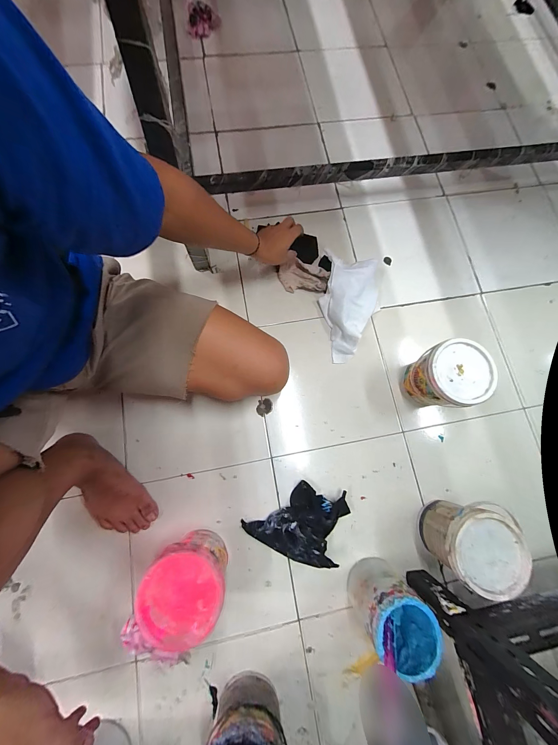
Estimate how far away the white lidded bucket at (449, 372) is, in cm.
54.7
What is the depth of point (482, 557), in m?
0.419
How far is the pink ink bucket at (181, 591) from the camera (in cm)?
44.6
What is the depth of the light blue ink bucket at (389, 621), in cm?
44.1
